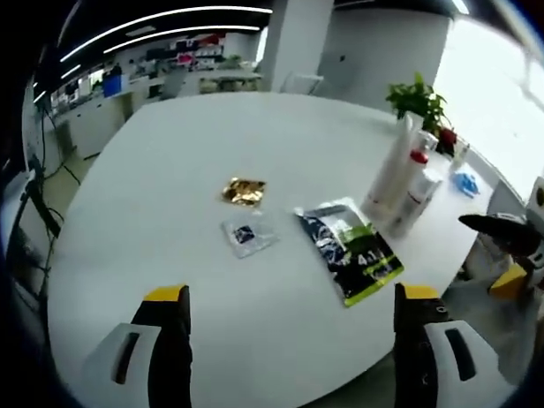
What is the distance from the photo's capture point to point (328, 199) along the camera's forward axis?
309 mm

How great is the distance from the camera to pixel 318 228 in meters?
0.255

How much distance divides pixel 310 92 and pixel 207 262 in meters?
1.442

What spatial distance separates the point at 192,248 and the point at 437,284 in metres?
0.373

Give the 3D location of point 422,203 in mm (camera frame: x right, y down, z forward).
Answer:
(216, -2, 205)

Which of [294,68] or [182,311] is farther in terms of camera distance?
[294,68]

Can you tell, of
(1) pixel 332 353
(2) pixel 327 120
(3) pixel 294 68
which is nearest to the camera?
(1) pixel 332 353

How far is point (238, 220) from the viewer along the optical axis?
10.13 inches

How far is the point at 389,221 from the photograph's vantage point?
10.27 inches

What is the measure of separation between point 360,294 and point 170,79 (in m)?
2.173

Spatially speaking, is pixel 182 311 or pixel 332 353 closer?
pixel 182 311

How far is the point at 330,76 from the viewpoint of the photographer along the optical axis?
8.134ft

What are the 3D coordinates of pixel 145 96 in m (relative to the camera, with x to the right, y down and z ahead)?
(-1.998, -1.646, 2.033)

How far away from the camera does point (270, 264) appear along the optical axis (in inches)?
8.40

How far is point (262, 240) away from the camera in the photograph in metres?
0.237

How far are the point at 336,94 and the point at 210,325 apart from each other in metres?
3.273

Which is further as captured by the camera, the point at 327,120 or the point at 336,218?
the point at 327,120

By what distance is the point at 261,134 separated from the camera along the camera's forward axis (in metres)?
0.476

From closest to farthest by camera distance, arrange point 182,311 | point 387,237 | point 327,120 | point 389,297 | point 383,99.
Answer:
1. point 182,311
2. point 389,297
3. point 387,237
4. point 327,120
5. point 383,99

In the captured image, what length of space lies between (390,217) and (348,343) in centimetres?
20.6

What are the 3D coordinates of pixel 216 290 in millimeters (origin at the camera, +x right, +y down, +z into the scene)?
(-61, 94, 182)

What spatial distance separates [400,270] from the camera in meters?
0.211

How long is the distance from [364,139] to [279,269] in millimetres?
575
